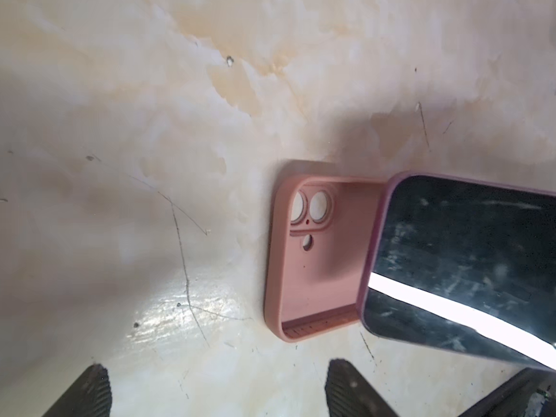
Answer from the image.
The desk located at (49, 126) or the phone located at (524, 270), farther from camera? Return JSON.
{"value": "phone"}
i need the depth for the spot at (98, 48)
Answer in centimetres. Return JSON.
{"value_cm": 9.4}
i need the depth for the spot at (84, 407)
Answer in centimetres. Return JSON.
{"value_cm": 7.0}
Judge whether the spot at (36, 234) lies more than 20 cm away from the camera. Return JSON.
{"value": false}
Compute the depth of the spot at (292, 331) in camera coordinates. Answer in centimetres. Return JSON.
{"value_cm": 16.5}
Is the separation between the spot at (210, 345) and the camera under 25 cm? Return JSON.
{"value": true}
